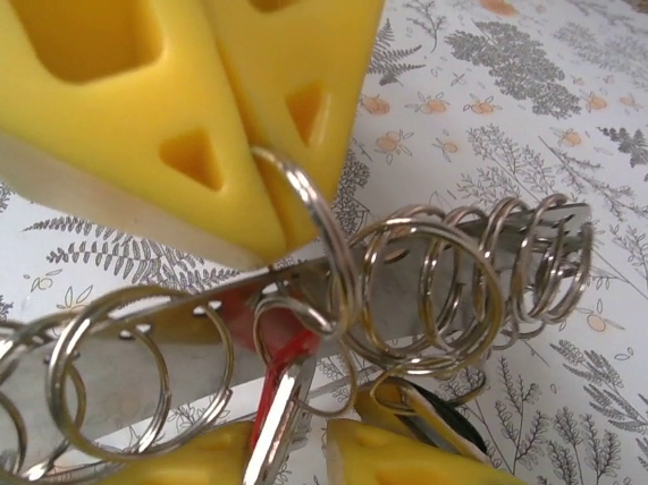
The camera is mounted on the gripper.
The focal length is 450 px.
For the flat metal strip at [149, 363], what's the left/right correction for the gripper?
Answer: 2.9 cm to the left
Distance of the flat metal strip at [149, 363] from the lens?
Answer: 8.9 cm
